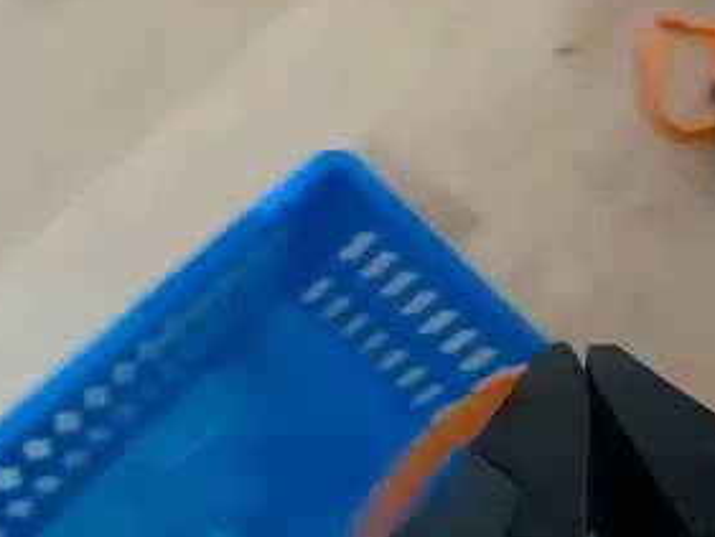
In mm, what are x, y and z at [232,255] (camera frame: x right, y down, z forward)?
(-26, -3, 184)

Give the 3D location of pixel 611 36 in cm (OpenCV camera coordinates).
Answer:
(10.8, -9.9, 33.6)

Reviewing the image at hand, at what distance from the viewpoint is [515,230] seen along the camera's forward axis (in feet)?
0.922

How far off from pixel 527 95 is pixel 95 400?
0.648 ft

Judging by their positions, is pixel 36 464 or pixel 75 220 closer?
pixel 36 464

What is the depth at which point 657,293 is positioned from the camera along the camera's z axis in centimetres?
29.4

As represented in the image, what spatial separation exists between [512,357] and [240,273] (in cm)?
6.9

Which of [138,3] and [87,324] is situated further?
[138,3]

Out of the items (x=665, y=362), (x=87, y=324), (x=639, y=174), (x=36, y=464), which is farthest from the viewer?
(x=639, y=174)

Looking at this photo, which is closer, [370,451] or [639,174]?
[370,451]

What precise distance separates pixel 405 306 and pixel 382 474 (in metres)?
0.050

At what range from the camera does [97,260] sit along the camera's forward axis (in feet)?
0.754

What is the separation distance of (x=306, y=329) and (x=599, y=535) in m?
0.159

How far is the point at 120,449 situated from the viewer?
8.31 inches

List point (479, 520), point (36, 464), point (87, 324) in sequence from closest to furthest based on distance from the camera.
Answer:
1. point (479, 520)
2. point (36, 464)
3. point (87, 324)

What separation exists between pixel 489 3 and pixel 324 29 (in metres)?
0.074

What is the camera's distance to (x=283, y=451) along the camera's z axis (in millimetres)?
225

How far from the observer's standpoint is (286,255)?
0.218 m

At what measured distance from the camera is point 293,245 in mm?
215

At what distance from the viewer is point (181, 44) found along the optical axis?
262 mm

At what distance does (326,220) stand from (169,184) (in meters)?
0.057

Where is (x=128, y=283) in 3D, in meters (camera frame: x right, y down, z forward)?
(-0.059, 0.004, 0.230)

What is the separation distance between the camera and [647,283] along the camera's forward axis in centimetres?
29.4
